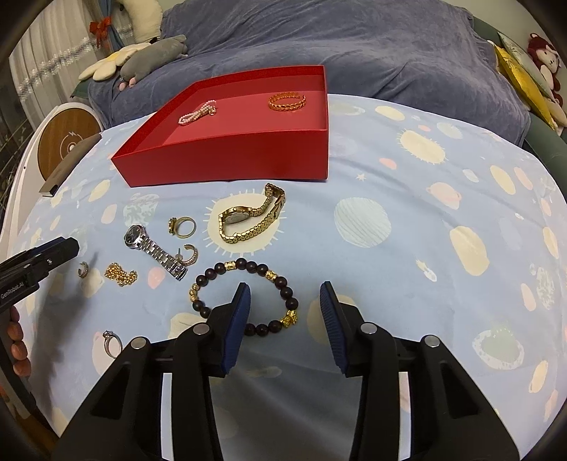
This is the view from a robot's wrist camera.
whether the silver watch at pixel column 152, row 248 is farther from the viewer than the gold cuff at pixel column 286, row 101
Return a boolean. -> False
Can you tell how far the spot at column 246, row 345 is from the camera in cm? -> 11.8
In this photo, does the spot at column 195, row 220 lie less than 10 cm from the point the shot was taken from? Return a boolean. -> False
